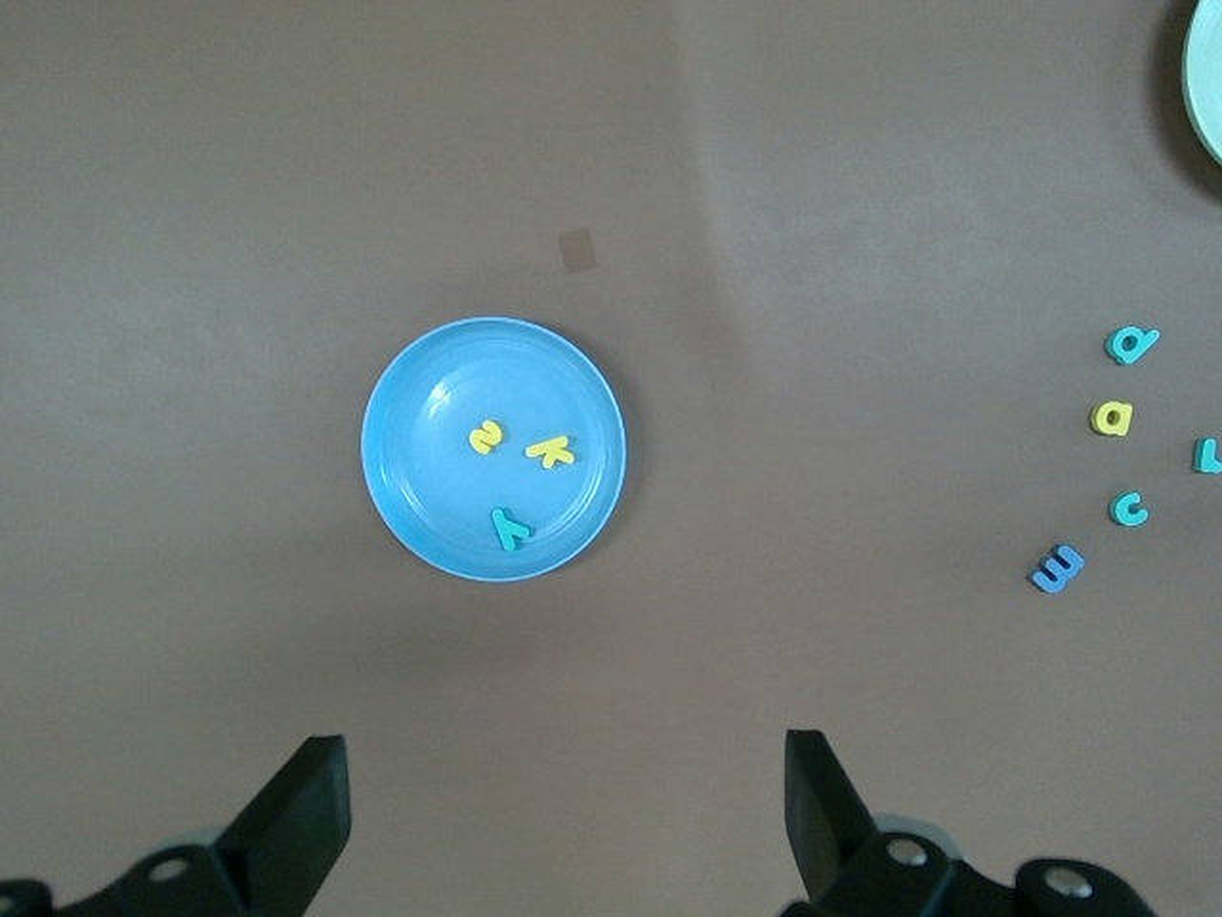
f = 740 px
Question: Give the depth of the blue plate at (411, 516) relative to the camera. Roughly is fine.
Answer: 0.57 m

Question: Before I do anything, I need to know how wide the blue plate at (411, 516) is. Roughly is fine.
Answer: 0.20 m

